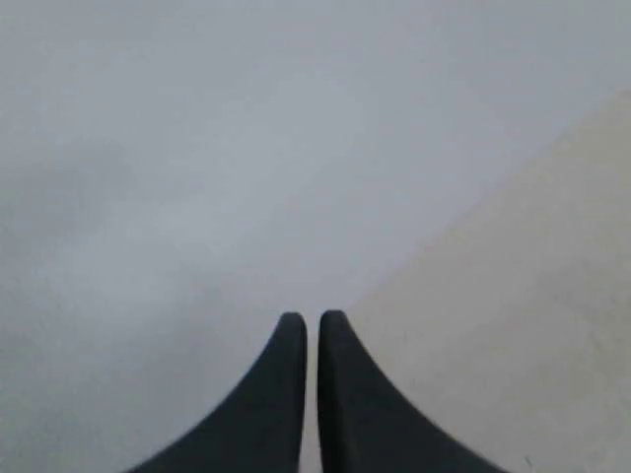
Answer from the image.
How far does the camera sit from the spot at column 578, row 452? I need it in centimetres. Return JSON.
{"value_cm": 31.9}
please estimate depth for the spot at column 230, row 419
I need it in centimetres. Return JSON.
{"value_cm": 7.2}
distance from the spot at column 578, row 452 to the spot at column 230, row 419? I need it in centimetres. Return JSON.
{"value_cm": 33.2}
